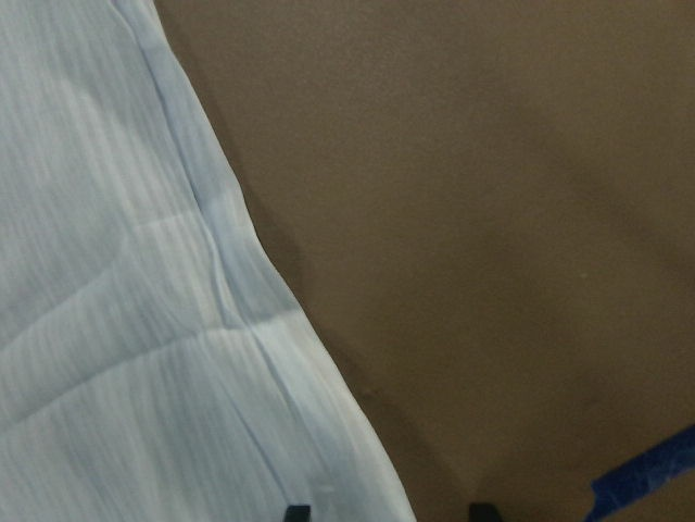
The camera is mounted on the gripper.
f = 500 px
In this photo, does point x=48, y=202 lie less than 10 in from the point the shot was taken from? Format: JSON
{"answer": true}
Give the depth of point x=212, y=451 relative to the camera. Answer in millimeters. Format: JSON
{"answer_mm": 164}
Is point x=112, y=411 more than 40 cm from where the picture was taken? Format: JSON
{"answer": false}
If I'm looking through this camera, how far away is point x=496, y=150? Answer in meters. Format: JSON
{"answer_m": 0.165}
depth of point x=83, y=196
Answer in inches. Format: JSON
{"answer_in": 7.2}
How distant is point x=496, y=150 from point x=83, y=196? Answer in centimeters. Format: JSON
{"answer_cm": 14.8}
